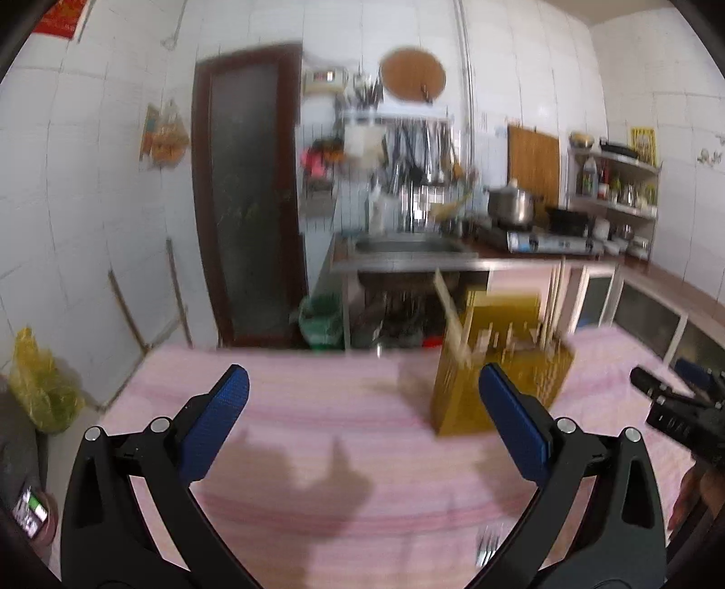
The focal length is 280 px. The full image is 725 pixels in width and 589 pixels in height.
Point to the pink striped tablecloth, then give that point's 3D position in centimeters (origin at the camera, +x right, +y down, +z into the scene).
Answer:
(316, 421), at (-5.8, 17.1, 32.9)

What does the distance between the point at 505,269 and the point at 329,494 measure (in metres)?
1.057

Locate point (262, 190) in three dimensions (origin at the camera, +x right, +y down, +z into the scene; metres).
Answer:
(-0.546, -0.538, 1.399)

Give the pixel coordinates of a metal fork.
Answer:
(487, 546)

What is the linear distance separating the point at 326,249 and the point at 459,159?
898 millimetres

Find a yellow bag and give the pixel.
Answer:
(38, 385)

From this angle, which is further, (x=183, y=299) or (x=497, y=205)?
(x=183, y=299)

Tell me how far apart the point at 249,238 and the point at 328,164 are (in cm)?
61.2

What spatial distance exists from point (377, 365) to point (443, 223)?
1.198 metres

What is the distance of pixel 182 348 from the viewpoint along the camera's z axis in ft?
1.474

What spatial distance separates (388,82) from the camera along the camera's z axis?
3.877 feet

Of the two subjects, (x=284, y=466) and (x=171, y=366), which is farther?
(x=171, y=366)

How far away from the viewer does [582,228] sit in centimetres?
113.0

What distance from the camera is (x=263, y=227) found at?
4.855 ft

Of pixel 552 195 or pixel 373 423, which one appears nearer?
pixel 373 423

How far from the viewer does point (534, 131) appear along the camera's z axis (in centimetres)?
130.8

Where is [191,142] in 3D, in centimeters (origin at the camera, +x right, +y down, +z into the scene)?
(-98.3, -83.9, 123.4)

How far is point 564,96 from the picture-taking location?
120.1 cm

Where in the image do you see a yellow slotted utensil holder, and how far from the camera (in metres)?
(458, 389), 0.261 metres

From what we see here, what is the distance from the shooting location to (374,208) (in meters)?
1.397

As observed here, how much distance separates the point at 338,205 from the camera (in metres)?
1.439

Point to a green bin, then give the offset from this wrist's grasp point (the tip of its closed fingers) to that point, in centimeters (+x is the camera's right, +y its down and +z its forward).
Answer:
[319, 321], offset (-19.7, 12.0, 114.9)
